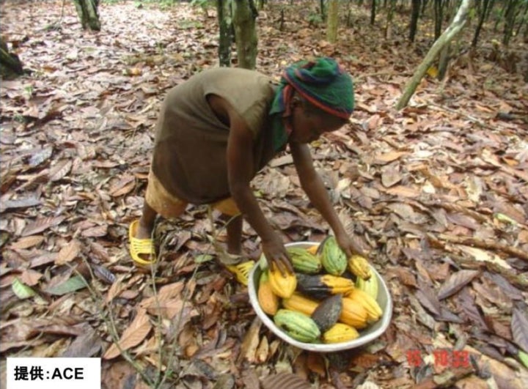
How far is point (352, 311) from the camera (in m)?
1.875
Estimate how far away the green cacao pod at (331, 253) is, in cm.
200.4
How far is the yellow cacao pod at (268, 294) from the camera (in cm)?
192.3
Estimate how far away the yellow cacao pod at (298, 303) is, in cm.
194.3
